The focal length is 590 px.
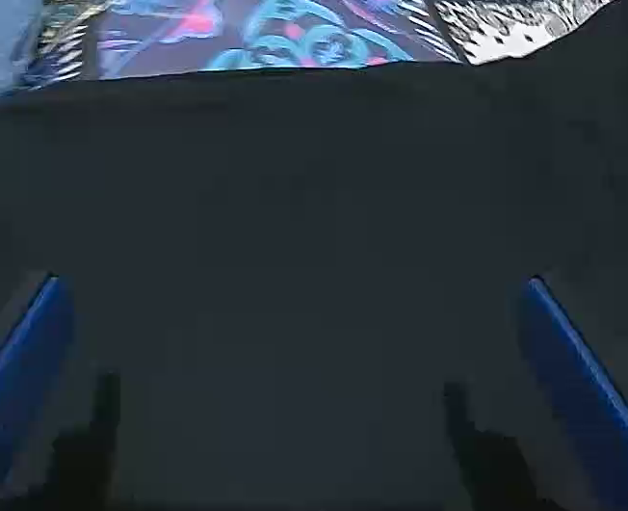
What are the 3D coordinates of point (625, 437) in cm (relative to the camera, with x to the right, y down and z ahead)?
(4.5, 2.9, 7.6)

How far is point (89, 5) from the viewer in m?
0.289

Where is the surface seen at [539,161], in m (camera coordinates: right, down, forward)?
(0.087, -0.033, 0.214)

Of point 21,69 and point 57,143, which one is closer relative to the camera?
point 57,143

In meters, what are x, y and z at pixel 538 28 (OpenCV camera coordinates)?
(0.152, -0.144, 0.353)

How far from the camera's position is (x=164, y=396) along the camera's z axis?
16.3cm

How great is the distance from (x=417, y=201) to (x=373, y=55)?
0.343 feet

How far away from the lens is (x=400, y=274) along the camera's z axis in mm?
189

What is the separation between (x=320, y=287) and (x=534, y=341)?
3.35 inches

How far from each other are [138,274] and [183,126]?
0.058 m

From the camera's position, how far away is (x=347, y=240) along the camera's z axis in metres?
0.192

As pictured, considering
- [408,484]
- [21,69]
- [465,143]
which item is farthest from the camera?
[21,69]

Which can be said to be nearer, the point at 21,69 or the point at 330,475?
the point at 330,475

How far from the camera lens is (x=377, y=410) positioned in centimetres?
16.6

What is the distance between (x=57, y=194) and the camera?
0.185m

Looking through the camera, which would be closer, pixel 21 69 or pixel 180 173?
pixel 180 173

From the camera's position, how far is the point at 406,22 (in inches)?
12.29

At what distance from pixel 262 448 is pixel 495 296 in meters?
0.088

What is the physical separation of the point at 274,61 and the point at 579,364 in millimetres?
212

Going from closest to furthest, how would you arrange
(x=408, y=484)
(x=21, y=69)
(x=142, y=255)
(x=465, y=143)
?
(x=408, y=484)
(x=142, y=255)
(x=465, y=143)
(x=21, y=69)

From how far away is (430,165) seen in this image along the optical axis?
0.683 ft

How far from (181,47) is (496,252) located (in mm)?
164

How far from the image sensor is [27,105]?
20.1cm
